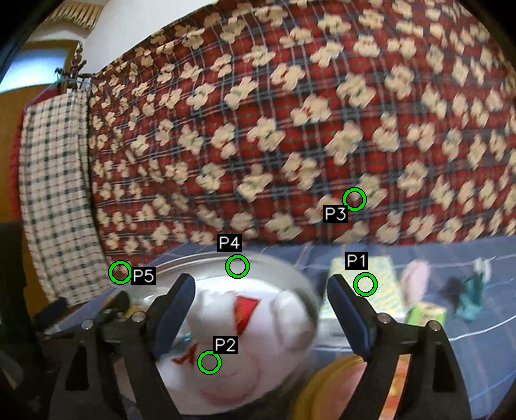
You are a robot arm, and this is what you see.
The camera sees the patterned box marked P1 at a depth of 0.199 m.
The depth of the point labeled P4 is 0.317 m.
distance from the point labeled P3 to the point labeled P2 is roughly 0.375 m
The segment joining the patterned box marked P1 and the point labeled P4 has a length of 0.197 m.
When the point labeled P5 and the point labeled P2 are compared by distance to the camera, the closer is the point labeled P2.
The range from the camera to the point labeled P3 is 0.374 m.
